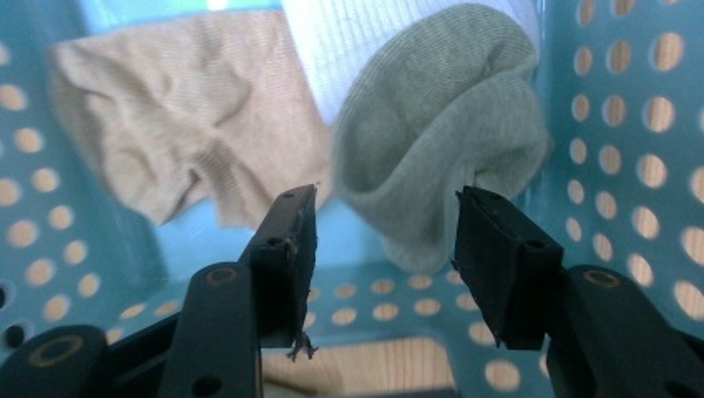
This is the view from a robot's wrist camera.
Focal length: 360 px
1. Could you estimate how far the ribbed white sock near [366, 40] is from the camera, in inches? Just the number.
4.7
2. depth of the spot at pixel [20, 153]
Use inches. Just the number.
4.9
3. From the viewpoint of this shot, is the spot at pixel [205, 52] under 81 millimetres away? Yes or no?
no
